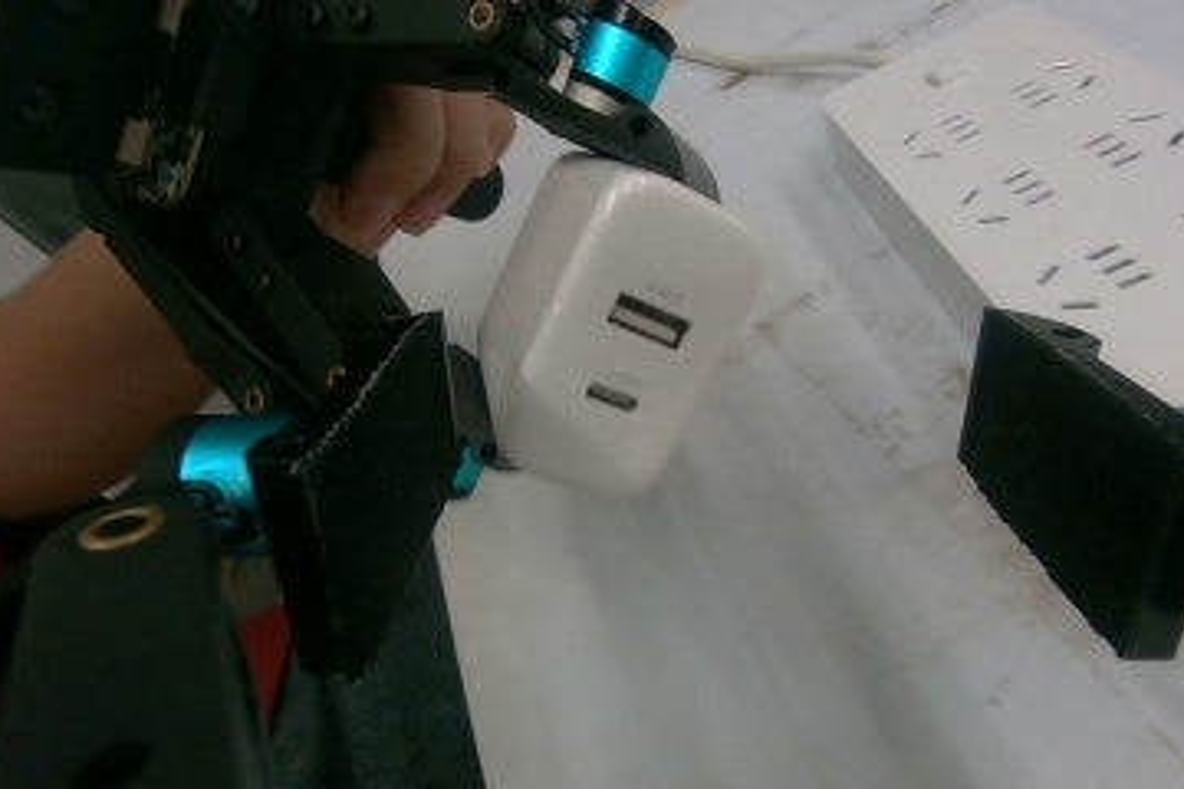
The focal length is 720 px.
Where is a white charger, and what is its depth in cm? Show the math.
Location: (623, 294)
Endpoints: (540, 473), (672, 183)
Span in pixels = √((672 - 540)² + (473 - 183)²) = 319 px
Physical span ≈ 5.8 cm
Distance from the camera = focal length × physical span / span in pixels = 720 × 5.8 / 319 = 13.1 cm
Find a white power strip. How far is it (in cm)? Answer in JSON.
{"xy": [1083, 198], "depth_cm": 19.6}
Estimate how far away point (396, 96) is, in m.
0.173
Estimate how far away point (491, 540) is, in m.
0.246
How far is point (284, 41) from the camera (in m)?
0.144
